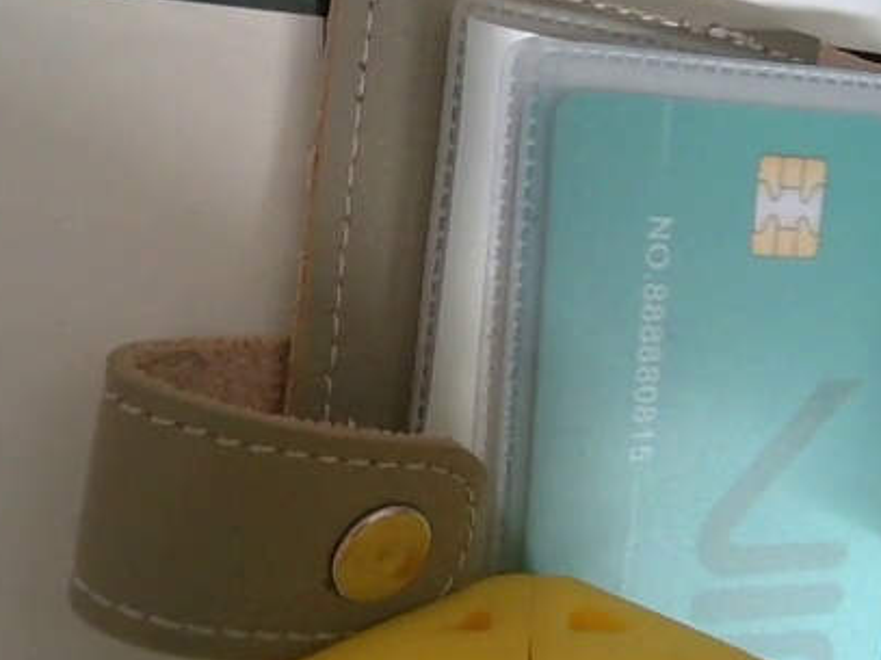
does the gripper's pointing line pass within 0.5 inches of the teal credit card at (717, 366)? No
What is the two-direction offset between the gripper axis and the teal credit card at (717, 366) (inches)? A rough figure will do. 1 right, 1 up
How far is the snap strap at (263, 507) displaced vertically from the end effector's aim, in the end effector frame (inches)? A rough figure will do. 1 up
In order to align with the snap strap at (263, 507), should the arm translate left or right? left
